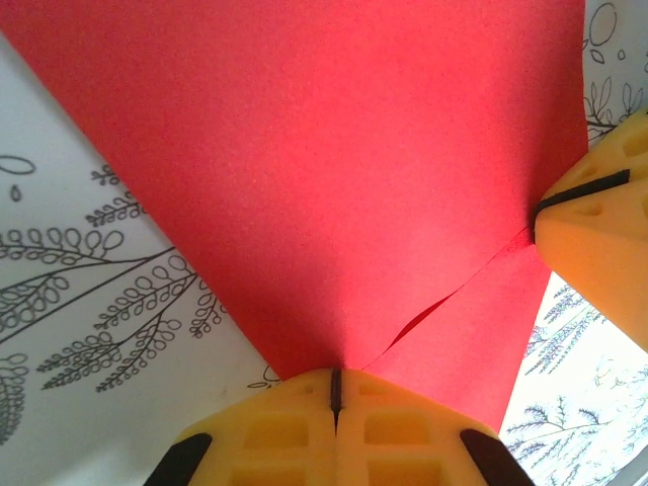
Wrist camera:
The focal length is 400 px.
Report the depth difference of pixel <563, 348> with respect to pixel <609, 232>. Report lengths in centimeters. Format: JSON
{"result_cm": 5.8}
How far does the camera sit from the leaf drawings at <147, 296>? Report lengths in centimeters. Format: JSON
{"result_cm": 6.7}
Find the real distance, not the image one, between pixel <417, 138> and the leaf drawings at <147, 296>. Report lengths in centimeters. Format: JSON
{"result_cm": 5.9}
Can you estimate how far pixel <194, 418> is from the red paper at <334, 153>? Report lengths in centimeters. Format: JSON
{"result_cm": 6.0}
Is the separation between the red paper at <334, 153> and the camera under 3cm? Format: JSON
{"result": false}
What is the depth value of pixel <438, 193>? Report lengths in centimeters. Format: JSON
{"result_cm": 8.7}
